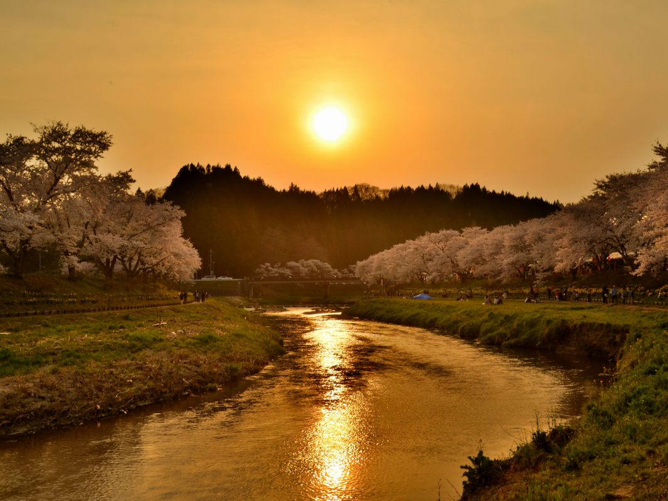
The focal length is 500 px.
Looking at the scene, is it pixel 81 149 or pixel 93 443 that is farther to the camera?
pixel 81 149

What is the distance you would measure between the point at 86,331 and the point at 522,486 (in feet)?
99.2

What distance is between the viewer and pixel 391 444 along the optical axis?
19026 mm

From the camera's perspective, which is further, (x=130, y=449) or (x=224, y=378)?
(x=224, y=378)

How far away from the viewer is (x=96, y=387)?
81.7 ft

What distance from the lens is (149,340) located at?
33.4 meters

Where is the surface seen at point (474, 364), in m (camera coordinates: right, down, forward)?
(10.16, 8.26, 36.34)

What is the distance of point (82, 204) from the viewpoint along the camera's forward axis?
192ft

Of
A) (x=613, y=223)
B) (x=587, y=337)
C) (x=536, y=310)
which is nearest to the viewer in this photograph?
(x=587, y=337)

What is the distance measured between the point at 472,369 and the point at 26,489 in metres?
26.6

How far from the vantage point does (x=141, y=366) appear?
1123 inches

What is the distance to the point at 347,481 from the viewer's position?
15.7m

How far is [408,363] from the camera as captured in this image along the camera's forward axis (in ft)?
124

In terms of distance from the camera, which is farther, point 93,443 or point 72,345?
point 72,345

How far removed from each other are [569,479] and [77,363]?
2402cm

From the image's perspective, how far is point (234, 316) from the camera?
61992 mm

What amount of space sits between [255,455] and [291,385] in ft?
39.8

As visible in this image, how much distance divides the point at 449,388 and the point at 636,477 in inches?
702

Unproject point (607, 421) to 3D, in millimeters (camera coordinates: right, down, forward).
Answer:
(8933, 5569, 16240)

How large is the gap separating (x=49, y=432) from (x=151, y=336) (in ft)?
44.0

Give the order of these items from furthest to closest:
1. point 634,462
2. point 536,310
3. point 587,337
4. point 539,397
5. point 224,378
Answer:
point 536,310
point 587,337
point 224,378
point 539,397
point 634,462

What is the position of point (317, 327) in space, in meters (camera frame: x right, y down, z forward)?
(-2.22, 10.62, 69.39)

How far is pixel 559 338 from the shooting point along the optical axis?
42481mm
